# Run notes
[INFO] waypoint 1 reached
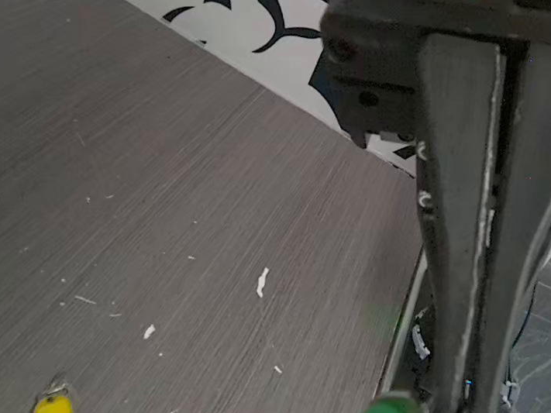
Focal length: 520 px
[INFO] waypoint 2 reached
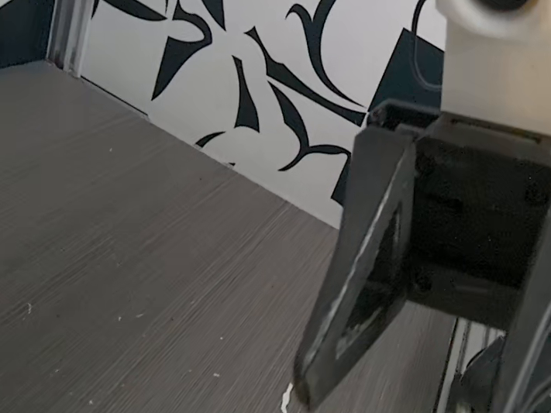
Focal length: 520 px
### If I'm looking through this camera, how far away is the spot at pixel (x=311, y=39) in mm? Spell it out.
seven hundred eighty-two millimetres

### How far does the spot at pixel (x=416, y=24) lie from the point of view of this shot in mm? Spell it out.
six hundred ninety-six millimetres

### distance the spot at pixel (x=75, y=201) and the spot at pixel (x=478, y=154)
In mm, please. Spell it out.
six hundred twenty-five millimetres

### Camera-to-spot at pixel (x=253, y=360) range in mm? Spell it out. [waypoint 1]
five hundred thirty-one millimetres

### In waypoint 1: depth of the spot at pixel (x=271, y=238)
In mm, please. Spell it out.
six hundred twenty-five millimetres

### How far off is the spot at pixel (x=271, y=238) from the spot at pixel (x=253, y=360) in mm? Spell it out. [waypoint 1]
one hundred thirty-eight millimetres

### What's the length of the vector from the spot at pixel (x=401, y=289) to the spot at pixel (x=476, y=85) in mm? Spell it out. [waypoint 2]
seventy-three millimetres

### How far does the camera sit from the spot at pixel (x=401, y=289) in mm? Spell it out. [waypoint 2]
one hundred eighty-six millimetres

